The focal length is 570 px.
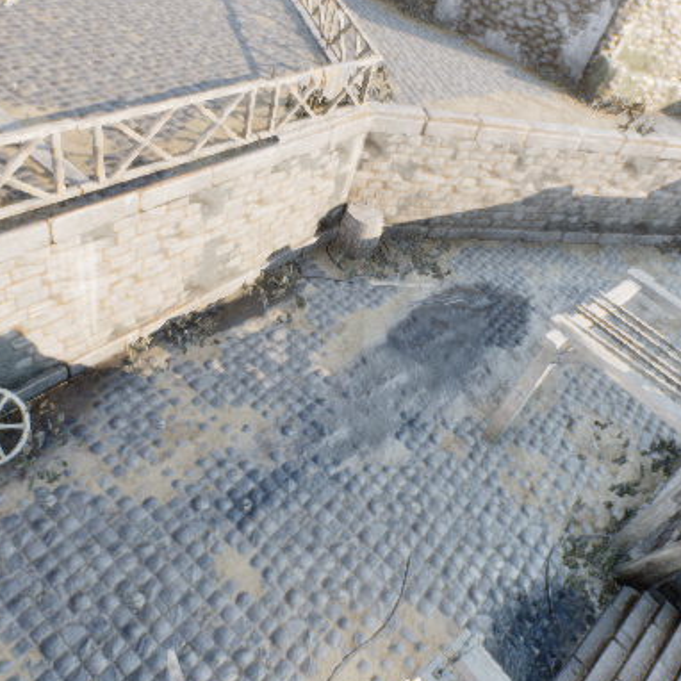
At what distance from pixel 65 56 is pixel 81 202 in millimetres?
5024

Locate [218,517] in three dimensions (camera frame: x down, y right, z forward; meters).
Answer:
(2.69, -1.86, 8.80)

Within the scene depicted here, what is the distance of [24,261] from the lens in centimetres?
776

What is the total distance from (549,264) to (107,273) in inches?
474

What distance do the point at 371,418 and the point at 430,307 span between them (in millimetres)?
3865

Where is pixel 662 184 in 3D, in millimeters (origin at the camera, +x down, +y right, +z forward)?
(-4651, 9562, 16756)

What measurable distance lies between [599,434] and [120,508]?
932 centimetres

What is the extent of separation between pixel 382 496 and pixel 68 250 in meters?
6.26

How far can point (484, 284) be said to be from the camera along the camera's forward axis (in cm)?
1475

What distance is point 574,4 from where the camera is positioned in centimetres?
1642

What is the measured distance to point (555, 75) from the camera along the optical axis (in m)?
17.3

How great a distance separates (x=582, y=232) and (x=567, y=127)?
12.9ft

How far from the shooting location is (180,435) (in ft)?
31.5

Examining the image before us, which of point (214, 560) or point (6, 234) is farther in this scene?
point (214, 560)

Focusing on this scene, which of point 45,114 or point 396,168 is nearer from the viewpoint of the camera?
point 45,114

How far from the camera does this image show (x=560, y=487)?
35.2 ft

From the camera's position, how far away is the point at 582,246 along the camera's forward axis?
1736cm

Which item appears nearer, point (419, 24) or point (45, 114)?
point (45, 114)

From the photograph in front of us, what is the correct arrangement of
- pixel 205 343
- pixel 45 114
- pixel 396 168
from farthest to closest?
pixel 396 168, pixel 205 343, pixel 45 114

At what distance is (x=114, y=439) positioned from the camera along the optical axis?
9283 mm

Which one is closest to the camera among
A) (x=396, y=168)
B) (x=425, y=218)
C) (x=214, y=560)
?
(x=214, y=560)

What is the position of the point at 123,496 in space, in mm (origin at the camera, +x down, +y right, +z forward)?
(2332, -3254, 8677)

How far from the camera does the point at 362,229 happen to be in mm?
13460
